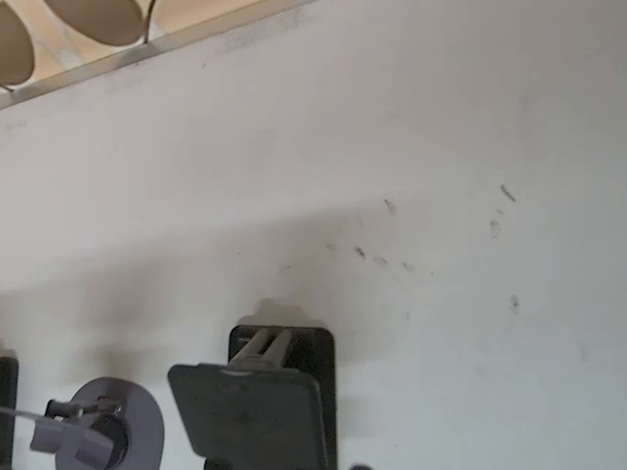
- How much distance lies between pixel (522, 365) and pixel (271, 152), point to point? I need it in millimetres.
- I'd say 205 millimetres.
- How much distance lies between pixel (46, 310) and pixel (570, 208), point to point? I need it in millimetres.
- I'd say 372 millimetres.
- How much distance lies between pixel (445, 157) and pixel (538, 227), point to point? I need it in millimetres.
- I'd say 68 millimetres.
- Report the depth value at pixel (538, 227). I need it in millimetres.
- Depth: 352 millimetres.
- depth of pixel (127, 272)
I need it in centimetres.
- Depth: 36.4 centimetres.
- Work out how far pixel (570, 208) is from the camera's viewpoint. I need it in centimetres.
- 35.4 centimetres.
